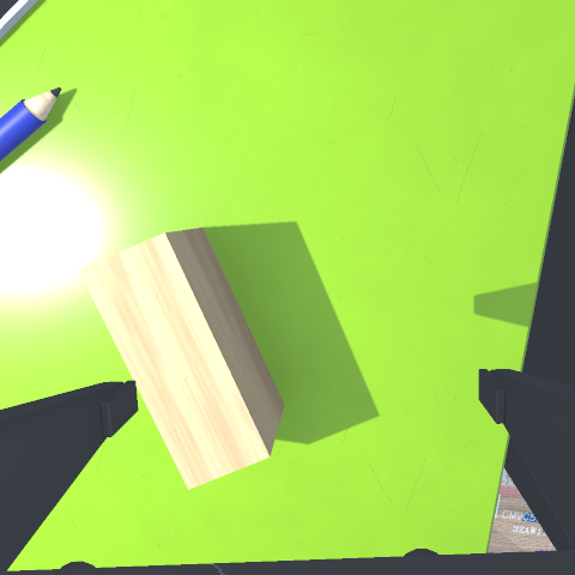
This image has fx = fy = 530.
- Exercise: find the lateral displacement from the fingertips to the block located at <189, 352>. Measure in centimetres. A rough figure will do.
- 6 centimetres to the left
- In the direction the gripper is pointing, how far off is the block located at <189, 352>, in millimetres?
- 83 millimetres
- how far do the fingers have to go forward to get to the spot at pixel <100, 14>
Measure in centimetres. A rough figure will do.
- 14 centimetres
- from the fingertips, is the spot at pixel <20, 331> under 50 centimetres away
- Yes
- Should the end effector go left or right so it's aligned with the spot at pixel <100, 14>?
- Left
